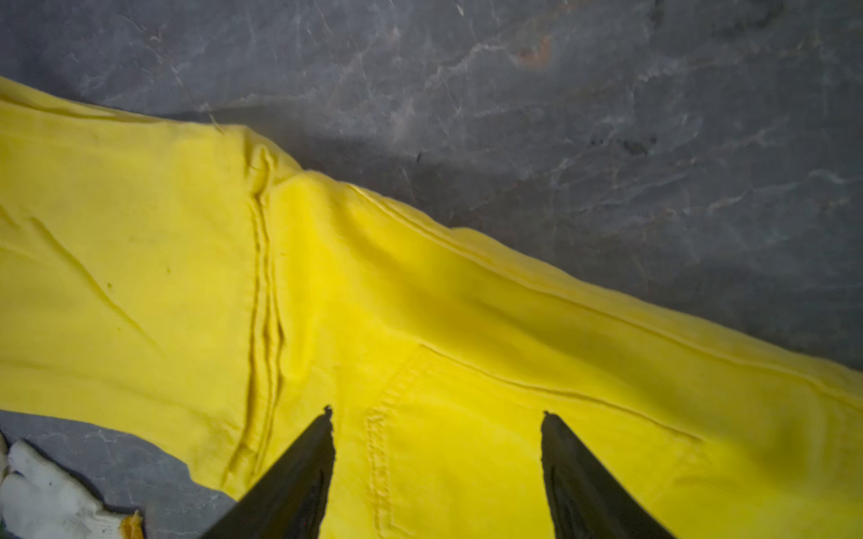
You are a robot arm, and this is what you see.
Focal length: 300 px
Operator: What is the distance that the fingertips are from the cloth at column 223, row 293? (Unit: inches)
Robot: 7.0
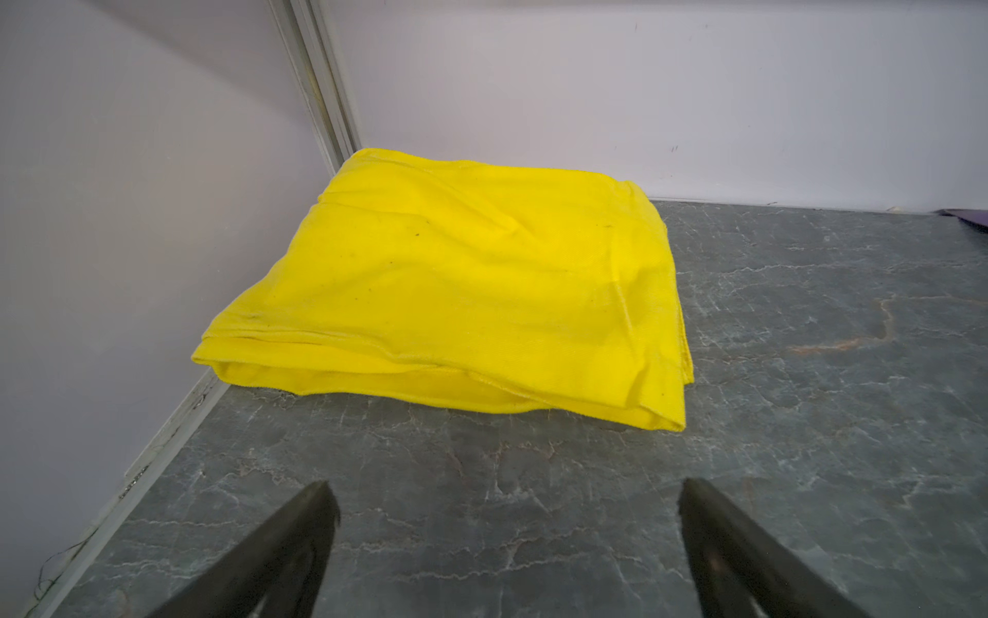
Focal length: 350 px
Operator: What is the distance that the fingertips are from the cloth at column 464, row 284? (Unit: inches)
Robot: 7.5
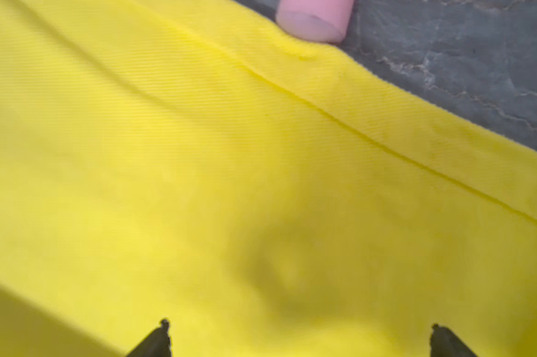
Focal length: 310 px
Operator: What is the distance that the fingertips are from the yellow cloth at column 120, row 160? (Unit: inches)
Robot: 3.7
